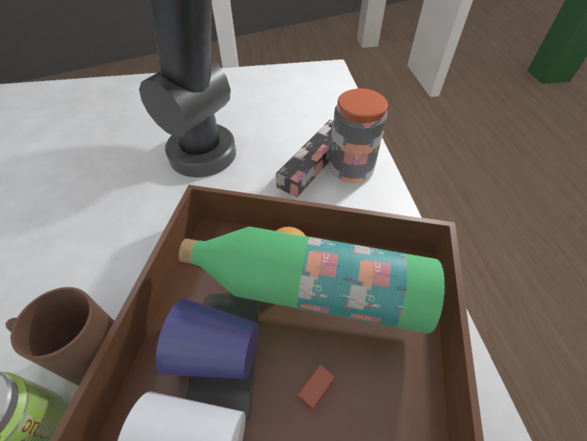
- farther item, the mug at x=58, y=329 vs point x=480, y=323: point x=480, y=323
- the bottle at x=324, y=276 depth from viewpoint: 38.2cm
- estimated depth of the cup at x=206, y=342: 37.7cm
